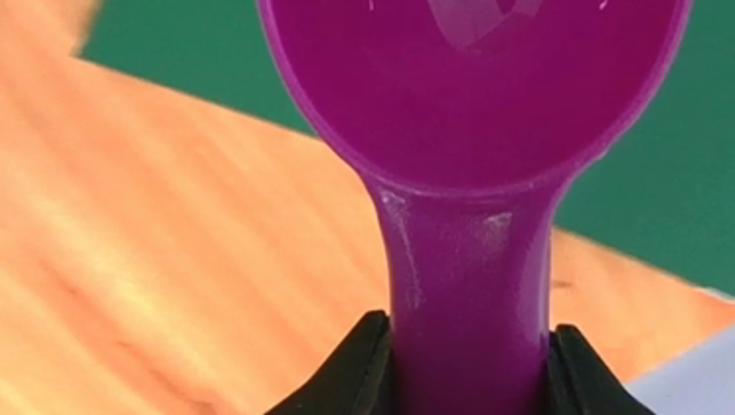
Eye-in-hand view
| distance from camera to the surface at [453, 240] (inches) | 4.5 |
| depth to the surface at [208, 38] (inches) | 10.9 |
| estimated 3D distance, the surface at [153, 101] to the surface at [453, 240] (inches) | 8.3 |
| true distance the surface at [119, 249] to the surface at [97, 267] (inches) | 0.5 |
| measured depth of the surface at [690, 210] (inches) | 13.8 |
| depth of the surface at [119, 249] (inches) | 13.2 |
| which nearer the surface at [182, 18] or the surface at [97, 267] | surface at [182, 18] |
